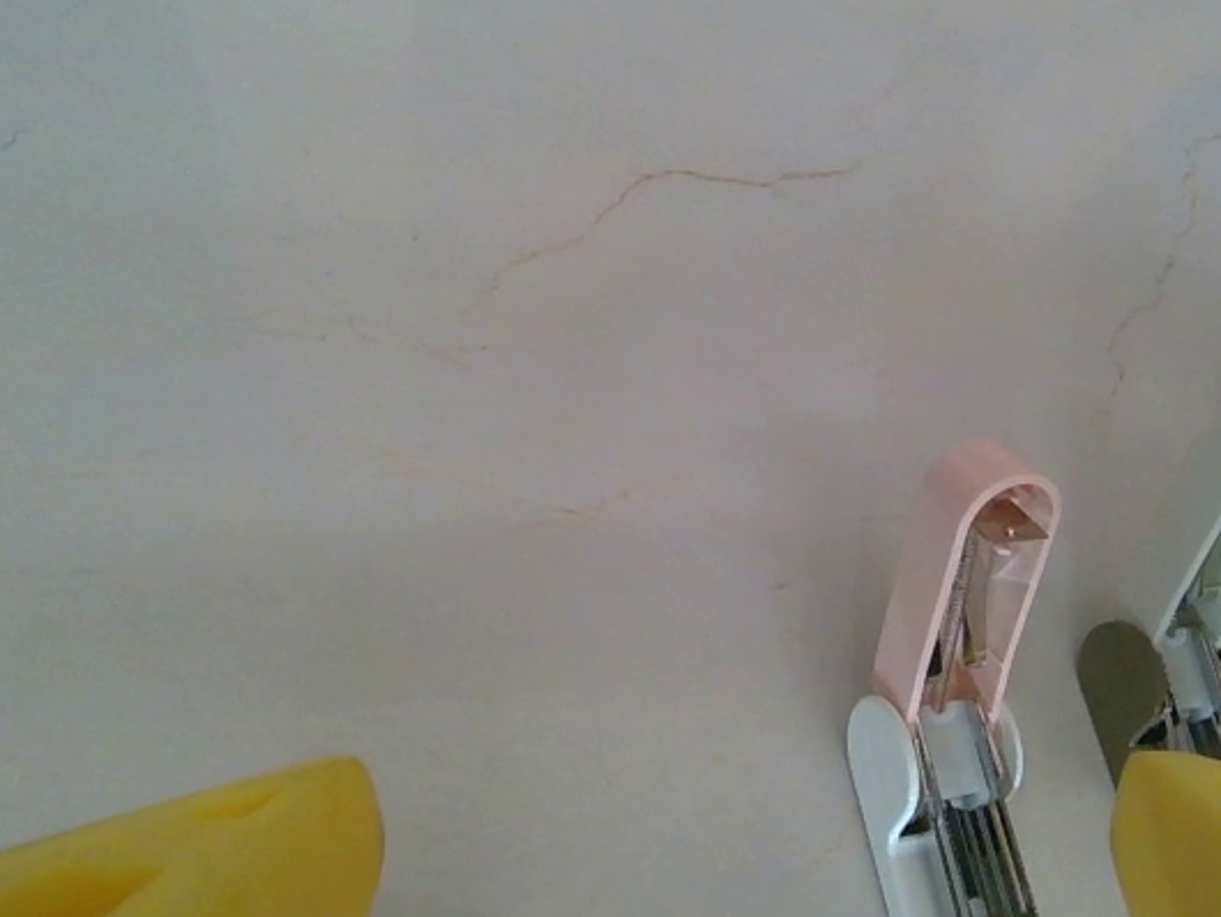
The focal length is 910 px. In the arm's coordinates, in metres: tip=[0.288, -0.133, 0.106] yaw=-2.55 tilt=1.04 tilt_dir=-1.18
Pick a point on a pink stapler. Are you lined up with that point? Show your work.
Pink stapler: pixel (931, 740)
Where the gripper would land if lowered straight down: (591, 902)
Offset right in the image ≈ 0.063 m
Offset up in the image ≈ 0.029 m
Image right, in the arm's axes = (cos(yaw), sin(yaw)) = (cos(-2.55), sin(-2.55)) = (-0.830, -0.558)
Image up, in the arm's axes = (-sin(yaw), cos(yaw)) = (0.558, -0.830)
Move = offset right · image right + offset up · image up = 0.063 · (-0.830, -0.558) + 0.029 · (0.558, -0.830) = (-0.036, -0.059) m
Goal = tip + move = (0.288, -0.133) + (-0.036, -0.059) = (0.252, -0.192) m
Distance to move = √((-0.036)² + (-0.059)²) = 0.069 m
Lined up (within 0.02 m)? 0.069 ≥ 0.02, so no
